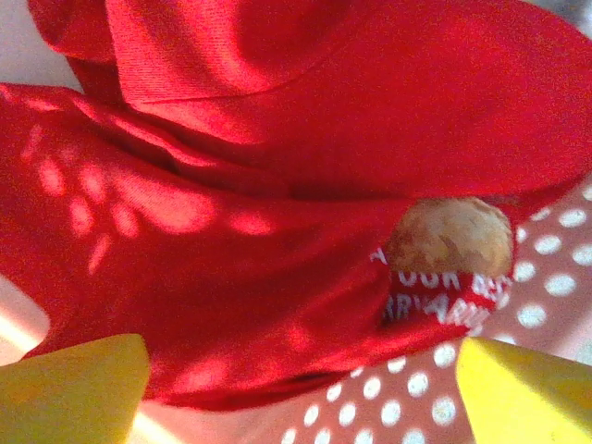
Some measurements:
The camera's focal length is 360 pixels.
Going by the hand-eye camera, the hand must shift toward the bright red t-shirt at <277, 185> up.
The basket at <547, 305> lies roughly 89 mm from the fingertips.
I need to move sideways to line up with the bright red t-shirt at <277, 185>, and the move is 7 mm to the left.
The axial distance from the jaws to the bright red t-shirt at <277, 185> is 35 mm.
